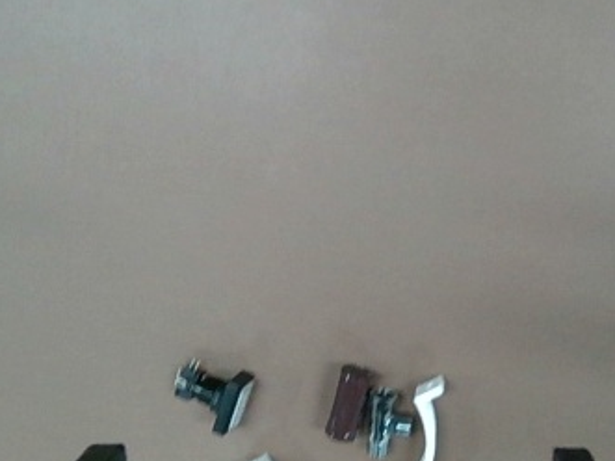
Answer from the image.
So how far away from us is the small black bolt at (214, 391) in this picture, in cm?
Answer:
I'd say 63.9 centimetres.
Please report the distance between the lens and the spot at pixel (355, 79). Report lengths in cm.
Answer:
The camera is 59.1 centimetres from the spot at pixel (355, 79).
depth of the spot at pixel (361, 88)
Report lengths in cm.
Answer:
Its depth is about 59.2 centimetres.
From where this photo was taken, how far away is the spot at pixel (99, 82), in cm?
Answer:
About 62.5 centimetres from the camera.
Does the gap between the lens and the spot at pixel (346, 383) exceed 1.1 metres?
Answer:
no
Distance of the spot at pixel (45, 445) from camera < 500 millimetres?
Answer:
no
